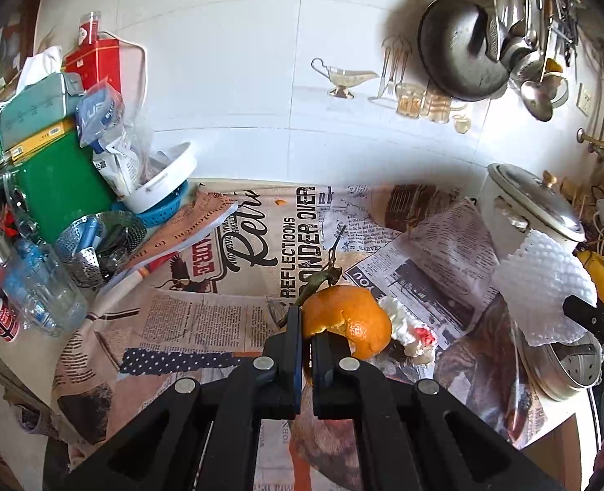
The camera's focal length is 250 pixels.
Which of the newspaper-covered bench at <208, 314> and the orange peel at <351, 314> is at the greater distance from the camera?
The newspaper-covered bench.
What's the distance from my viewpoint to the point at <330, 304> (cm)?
Roughly 11.5 centimeters.
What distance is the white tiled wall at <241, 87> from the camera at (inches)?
Roughly 17.0 inches.
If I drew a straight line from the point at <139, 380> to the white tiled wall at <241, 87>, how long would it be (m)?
Roughly 0.531 meters.
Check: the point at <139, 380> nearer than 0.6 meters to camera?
Yes.
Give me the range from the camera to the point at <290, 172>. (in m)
Roughly 0.553 meters.
